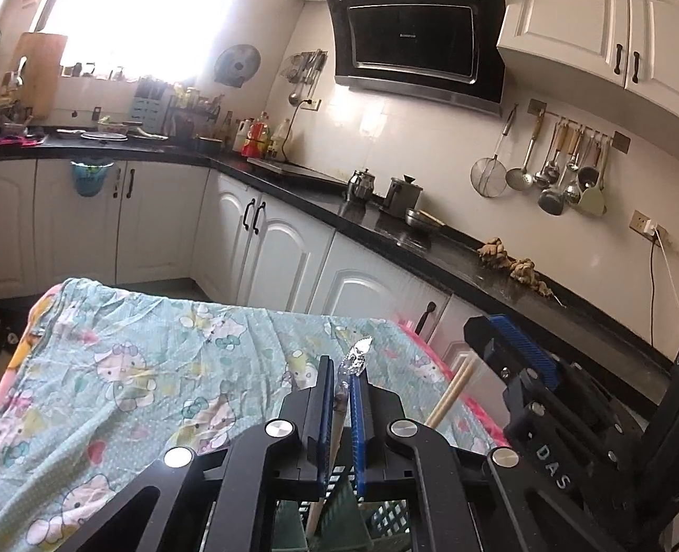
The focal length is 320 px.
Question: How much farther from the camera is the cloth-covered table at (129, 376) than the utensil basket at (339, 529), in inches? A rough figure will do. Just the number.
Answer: 6

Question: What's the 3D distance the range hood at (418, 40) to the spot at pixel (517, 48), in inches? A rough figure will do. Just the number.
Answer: 19

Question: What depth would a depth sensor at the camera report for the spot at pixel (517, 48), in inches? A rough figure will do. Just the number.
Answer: 29

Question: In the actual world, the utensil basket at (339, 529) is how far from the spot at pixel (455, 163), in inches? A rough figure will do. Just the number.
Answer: 52

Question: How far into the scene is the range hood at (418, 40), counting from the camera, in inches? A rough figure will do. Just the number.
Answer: 42

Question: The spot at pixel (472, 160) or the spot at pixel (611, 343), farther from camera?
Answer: spot at pixel (472, 160)

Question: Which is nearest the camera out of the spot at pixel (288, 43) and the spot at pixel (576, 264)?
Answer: spot at pixel (576, 264)

